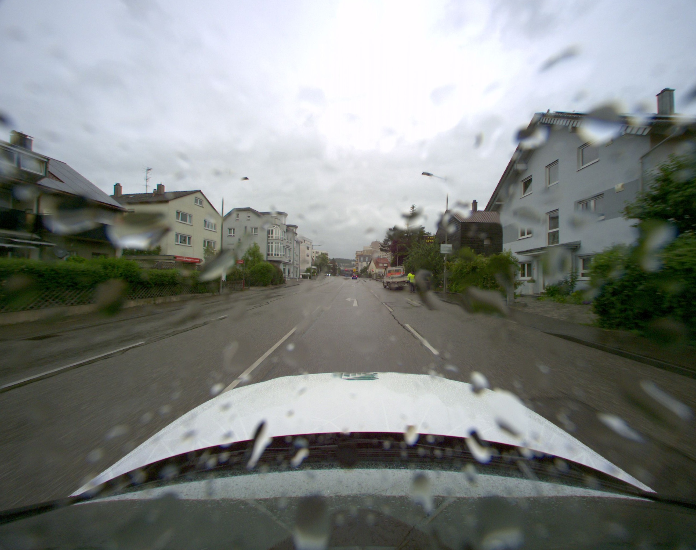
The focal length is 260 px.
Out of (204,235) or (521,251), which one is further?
(204,235)

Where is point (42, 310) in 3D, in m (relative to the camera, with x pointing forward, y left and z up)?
(8.52, 10.15, -1.21)

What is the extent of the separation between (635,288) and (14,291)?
16.5 metres

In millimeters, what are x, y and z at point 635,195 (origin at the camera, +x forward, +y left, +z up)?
(6281, -6823, 1861)

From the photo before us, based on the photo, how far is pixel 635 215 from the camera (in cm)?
636

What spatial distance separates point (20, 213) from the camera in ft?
51.4

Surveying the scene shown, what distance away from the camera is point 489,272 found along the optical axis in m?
12.7

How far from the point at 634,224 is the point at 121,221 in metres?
30.9

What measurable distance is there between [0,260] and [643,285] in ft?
53.6

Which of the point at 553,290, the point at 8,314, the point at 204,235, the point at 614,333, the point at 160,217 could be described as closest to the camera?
the point at 614,333

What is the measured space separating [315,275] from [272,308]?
58197 millimetres

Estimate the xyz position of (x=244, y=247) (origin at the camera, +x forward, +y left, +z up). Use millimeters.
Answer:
(45246, 18774, 4431)

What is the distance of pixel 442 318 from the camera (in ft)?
29.1

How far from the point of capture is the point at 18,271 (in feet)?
25.5

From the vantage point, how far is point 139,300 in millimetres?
12310

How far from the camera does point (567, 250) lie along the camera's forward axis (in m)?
13.9

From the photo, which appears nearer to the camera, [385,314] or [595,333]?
[595,333]

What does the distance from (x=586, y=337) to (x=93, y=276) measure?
51.6ft

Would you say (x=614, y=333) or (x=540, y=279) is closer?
(x=614, y=333)

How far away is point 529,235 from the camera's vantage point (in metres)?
17.6

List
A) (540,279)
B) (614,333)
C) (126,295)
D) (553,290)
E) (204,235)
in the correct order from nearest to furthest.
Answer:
(614,333) → (126,295) → (553,290) → (540,279) → (204,235)

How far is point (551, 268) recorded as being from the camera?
15.5m

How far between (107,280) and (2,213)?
1150 cm
